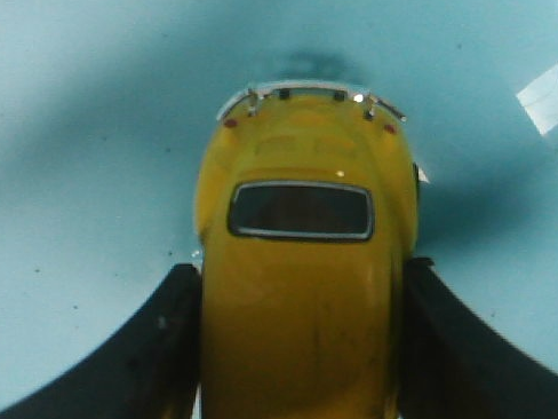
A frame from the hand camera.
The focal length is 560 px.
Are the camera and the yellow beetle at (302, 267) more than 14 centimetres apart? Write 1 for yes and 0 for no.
0
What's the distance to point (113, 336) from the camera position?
8.6 centimetres.
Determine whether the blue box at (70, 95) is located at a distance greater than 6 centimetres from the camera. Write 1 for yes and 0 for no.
1
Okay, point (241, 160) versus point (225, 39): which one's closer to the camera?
Point (241, 160).
